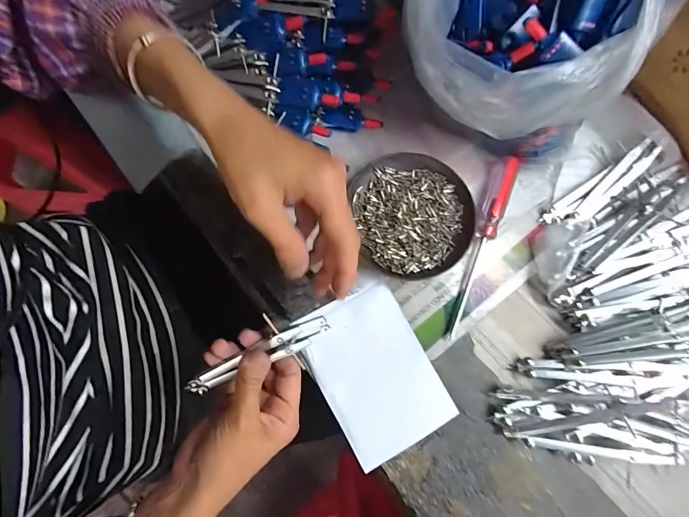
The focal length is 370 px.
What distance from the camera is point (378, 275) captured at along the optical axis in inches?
13.22

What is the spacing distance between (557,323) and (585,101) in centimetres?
18.8

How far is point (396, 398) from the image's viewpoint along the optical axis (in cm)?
32.0

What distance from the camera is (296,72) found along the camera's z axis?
1.095ft

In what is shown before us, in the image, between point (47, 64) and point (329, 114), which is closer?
point (47, 64)

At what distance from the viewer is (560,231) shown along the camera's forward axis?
347 millimetres

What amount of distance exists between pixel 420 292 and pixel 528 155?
159 mm

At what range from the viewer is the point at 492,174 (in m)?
0.355

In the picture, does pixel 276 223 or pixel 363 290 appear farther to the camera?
pixel 363 290

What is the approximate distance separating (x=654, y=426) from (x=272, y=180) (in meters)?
0.351

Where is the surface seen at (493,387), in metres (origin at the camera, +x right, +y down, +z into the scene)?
(0.130, 0.113, 0.322)

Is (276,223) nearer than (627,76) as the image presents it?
Yes

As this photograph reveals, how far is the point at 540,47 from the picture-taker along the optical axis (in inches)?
10.38

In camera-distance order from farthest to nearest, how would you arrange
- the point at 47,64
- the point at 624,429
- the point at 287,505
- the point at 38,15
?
the point at 287,505
the point at 624,429
the point at 47,64
the point at 38,15

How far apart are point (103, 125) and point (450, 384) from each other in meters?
0.412

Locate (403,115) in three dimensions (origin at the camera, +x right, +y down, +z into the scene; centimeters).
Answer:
(5.8, -14.1, 36.1)

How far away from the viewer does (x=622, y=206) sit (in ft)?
1.134

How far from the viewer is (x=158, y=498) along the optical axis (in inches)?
10.25

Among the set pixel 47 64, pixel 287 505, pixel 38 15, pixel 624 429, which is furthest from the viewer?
pixel 287 505

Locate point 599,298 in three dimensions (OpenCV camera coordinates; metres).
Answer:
(0.224, 0.035, 0.323)

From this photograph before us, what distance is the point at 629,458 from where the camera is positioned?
0.294m

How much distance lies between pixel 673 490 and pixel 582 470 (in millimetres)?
77

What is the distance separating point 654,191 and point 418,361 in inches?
10.53
